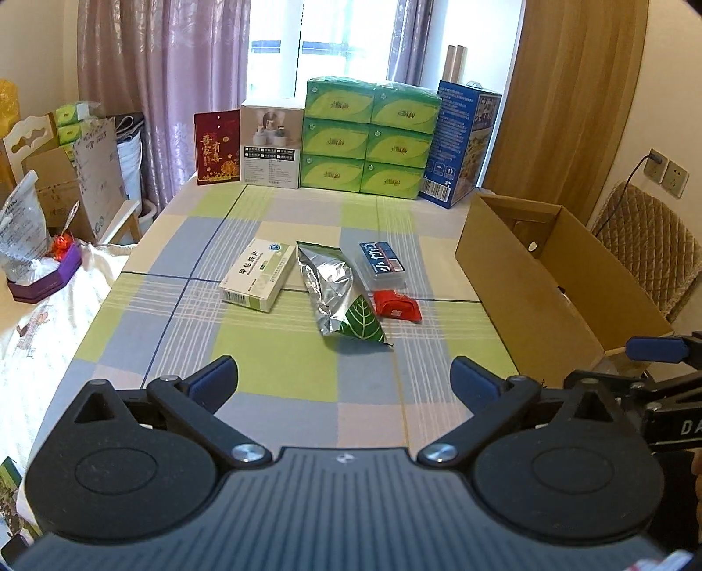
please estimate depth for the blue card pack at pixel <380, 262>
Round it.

Close to 47cm.

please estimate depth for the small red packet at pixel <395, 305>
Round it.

Close to 43cm.

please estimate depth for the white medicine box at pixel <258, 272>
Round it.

Close to 43cm.

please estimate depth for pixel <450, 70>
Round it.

Close to 95cm.

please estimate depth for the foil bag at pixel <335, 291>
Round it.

Close to 41cm.

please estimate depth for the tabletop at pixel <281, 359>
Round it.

Close to 36cm.

